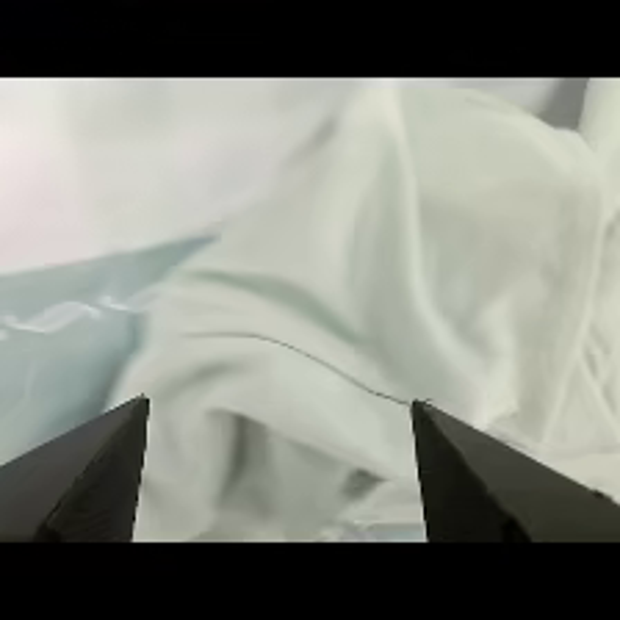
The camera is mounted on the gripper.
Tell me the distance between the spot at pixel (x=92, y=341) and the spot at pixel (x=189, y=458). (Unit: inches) 2.6 inches
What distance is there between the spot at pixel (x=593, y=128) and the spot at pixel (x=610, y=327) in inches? 4.1 inches
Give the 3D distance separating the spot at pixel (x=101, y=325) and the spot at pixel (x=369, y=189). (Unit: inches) 4.8 inches
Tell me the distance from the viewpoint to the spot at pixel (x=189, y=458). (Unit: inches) 11.0 inches
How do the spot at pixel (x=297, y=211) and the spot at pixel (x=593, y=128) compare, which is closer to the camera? the spot at pixel (x=297, y=211)
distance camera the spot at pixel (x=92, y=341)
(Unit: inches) 10.0 inches
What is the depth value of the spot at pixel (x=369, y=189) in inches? 11.0 inches
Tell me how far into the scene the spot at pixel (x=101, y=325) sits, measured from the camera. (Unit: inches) 10.0 inches
